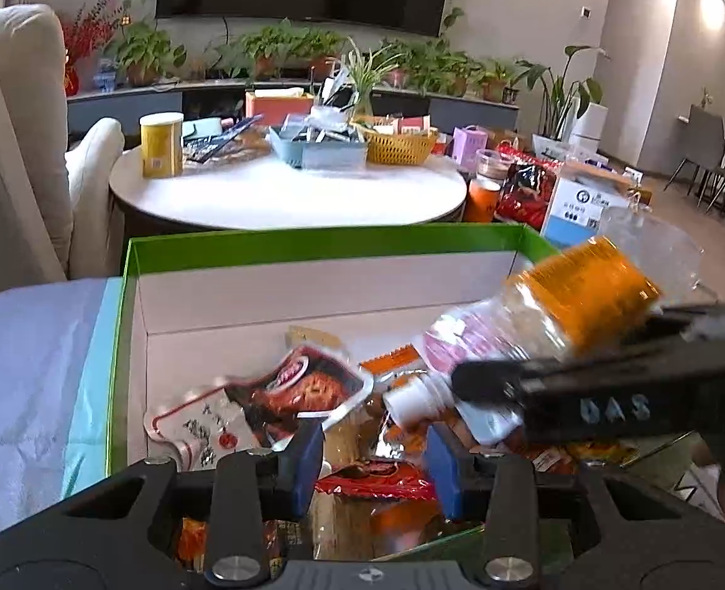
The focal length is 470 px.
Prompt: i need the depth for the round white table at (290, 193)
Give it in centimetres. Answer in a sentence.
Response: The round white table at (290, 193) sits 78.3 cm from the camera.

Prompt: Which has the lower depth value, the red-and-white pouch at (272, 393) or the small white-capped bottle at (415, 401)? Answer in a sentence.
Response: Of the red-and-white pouch at (272, 393) and the small white-capped bottle at (415, 401), the camera is closer to the small white-capped bottle.

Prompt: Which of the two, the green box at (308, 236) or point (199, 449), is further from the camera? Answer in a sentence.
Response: Comparing how far the green box at (308, 236) and point (199, 449) are from the camera, the farther is the green box at (308, 236).

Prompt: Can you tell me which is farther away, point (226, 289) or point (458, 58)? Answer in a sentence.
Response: Between point (226, 289) and point (458, 58), the more distant from the lens is point (458, 58).

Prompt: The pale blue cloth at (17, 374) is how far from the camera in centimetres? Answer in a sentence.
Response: In this image, the depth of the pale blue cloth at (17, 374) is roughly 23.0 cm.

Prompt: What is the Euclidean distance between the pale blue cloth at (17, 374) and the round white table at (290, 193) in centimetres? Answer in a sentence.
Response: The distance from the pale blue cloth at (17, 374) to the round white table at (290, 193) is 60.2 cm.

